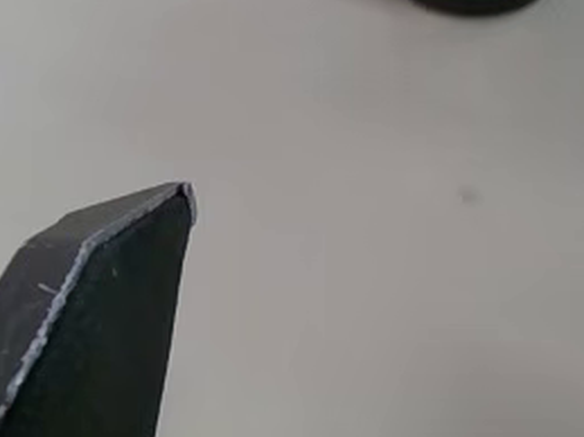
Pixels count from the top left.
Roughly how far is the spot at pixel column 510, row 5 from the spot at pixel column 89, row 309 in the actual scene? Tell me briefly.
Approximately 16.8 cm.
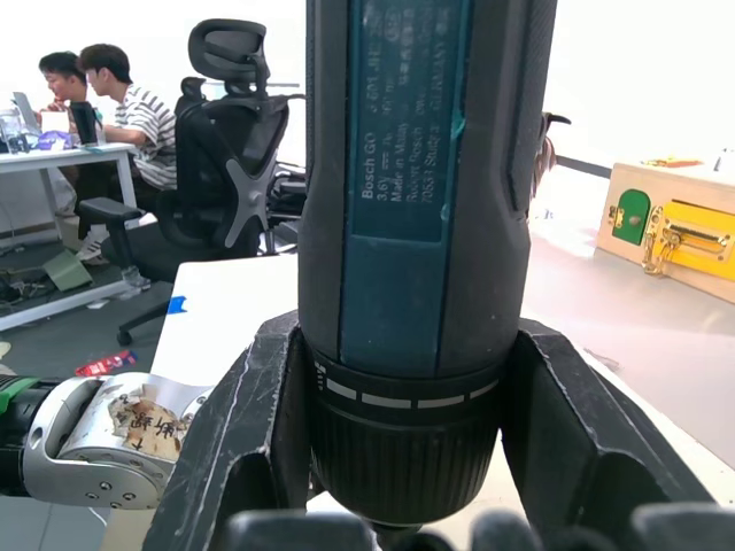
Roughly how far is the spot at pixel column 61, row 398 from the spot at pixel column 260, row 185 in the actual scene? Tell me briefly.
Approximately 136.1 cm.
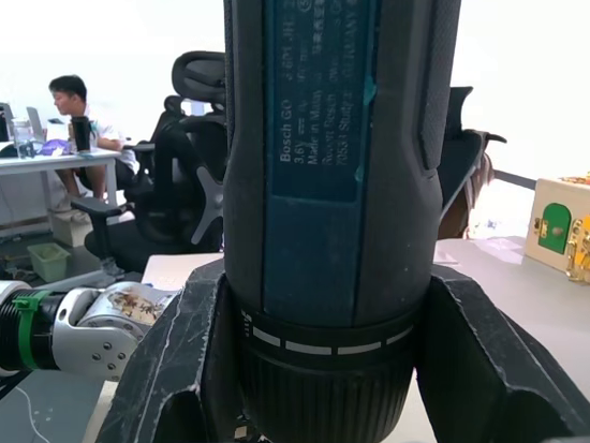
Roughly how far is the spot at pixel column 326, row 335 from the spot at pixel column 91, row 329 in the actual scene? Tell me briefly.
Approximately 25.9 cm.
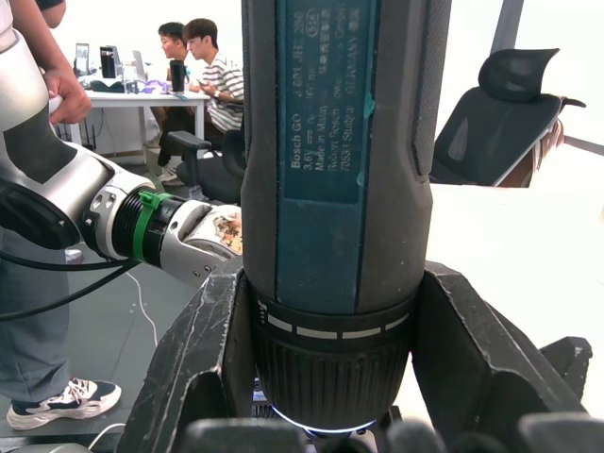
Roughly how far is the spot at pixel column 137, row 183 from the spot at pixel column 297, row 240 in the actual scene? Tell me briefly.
Approximately 24.7 cm.
